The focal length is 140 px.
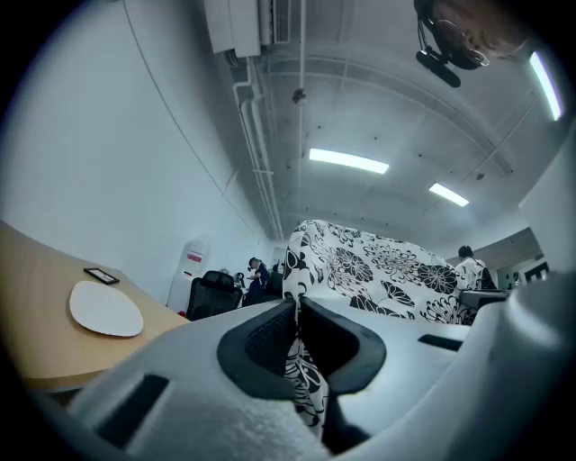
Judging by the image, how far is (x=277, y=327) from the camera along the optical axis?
7.5 centimetres

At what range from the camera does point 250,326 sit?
2.46 inches

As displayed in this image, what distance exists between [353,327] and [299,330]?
0.055 meters

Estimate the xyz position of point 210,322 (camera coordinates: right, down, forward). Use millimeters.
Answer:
(-46, 54, 64)

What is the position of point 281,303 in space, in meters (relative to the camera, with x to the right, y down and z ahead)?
(-0.006, 0.055, 0.093)

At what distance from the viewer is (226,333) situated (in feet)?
0.182

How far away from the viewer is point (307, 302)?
93mm

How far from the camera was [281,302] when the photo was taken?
3.69 inches

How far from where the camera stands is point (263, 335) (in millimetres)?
63

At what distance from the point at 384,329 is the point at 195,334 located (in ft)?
0.312

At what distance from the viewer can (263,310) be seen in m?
0.082

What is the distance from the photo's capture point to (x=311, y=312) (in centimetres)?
8.3

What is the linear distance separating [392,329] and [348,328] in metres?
0.023

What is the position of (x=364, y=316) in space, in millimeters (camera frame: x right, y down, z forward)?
(45, 51, 67)

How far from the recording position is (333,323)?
2.57 inches

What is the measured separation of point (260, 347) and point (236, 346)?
19 mm
